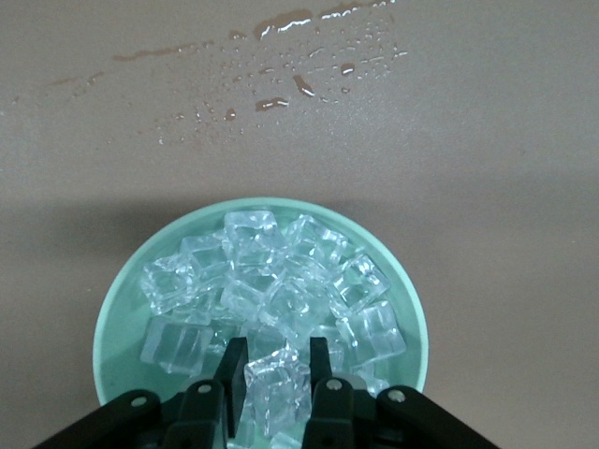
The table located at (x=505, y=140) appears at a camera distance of 20 cm.
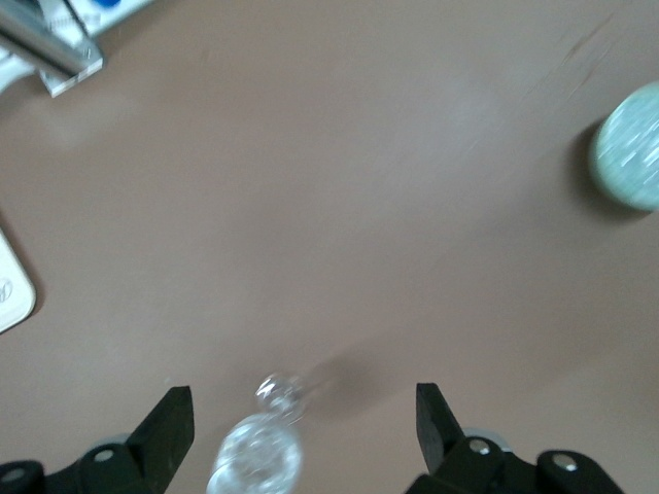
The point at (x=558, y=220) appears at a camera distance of 51 cm.
